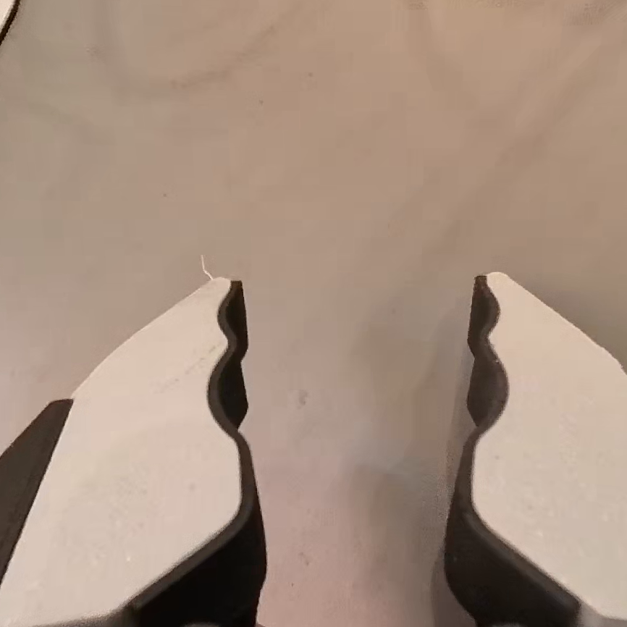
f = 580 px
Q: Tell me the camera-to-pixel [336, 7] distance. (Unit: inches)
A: 8.3 inches
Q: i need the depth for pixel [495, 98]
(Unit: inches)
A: 6.6 inches
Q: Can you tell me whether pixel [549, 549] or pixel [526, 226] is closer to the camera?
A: pixel [549, 549]
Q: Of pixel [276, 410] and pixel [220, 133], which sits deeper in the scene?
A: pixel [220, 133]
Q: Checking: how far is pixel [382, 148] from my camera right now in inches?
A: 7.1 inches
